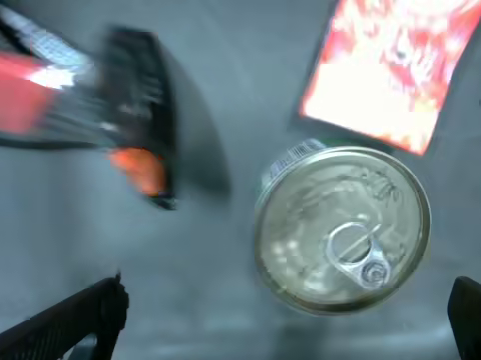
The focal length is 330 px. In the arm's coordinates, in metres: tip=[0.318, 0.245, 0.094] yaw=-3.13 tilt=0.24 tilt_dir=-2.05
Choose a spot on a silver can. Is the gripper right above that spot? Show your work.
Silver can: pixel (342, 230)
Where the gripper would land: (273, 238)
Offset right in the picture ~ 0.029 m
Offset up in the picture ~ 0.003 m
Picture right, in the arm's axes = (cos(yaw), sin(yaw)) = (cos(-3.13), sin(-3.13)) = (-1.000, -0.012)
Picture up, in the arm's axes = (-sin(yaw), cos(yaw)) = (0.012, -1.000)
Move = offset right * picture right + offset up * picture up = 0.029 * (-1.000, -0.012) + 0.003 * (0.012, -1.000) = (-0.029, -0.003) m
Goal = tip + move = (0.318, 0.245) + (-0.029, -0.003) = (0.289, 0.242) m
Length of the move = sqrt((-0.029)**2 + (-0.003)**2) = 0.029 m
Lined up (within 0.02 m)? 0.029 >= 0.02, so no
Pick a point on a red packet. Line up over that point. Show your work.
Red packet: pixel (392, 65)
Where the gripper would land: (273, 238)
Offset right in the picture ~ 0.045 m
Offset up in the picture ~ 0.068 m
Picture right, in the arm's axes = (cos(yaw), sin(yaw)) = (cos(-3.13), sin(-3.13)) = (-1.000, -0.012)
Picture up, in the arm's axes = (-sin(yaw), cos(yaw)) = (0.012, -1.000)
Move = offset right * picture right + offset up * picture up = 0.045 * (-1.000, -0.012) + 0.068 * (0.012, -1.000) = (-0.044, -0.069) m
Goal = tip + move = (0.318, 0.245) + (-0.044, -0.069) = (0.274, 0.176) m
Length of the move = sqrt((-0.044)**2 + (-0.069)**2) = 0.082 m
Lined up to begin with (within 0.02 m)? 0.082 >= 0.02, so no
